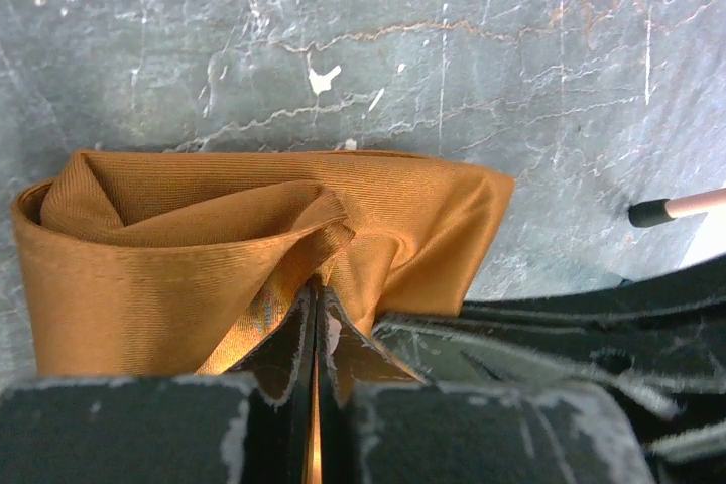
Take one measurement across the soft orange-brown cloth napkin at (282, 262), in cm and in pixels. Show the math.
Real size ≈ 13.2 cm
Endpoints: (20, 262), (480, 262)
Size in the image = 480 - 20 = 460 px
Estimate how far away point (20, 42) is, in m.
0.082
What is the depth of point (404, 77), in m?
0.142
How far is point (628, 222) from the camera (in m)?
0.346
